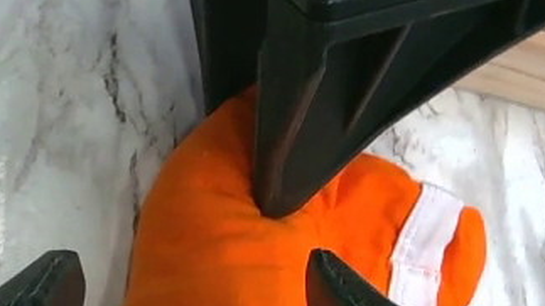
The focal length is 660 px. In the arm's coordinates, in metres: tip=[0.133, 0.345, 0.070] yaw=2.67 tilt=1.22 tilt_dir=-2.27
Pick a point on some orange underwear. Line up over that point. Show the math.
Orange underwear: pixel (223, 278)
Going straight down, the gripper lands at: (117, 290)
Offset right in the picture: about 0.020 m
Offset up in the picture: about 0.001 m
Picture right, in the arm's axes = (cos(yaw), sin(yaw)) = (cos(2.67), sin(2.67)) = (-0.891, 0.454)
Picture up, in the arm's axes = (-sin(yaw), cos(yaw)) = (-0.454, -0.891)
Move = offset right * picture right + offset up * picture up = 0.020 * (-0.891, 0.454) + 0.001 * (-0.454, -0.891) = (-0.018, 0.008) m
Target = tip + move = (0.133, 0.345) + (-0.018, 0.008) = (0.115, 0.353) m
Length of the move = sqrt((-0.018)^2 + 0.008^2) = 0.01970 m
Lined up to begin with (within 0.02 m)? 0.01970 < 0.02, so yes
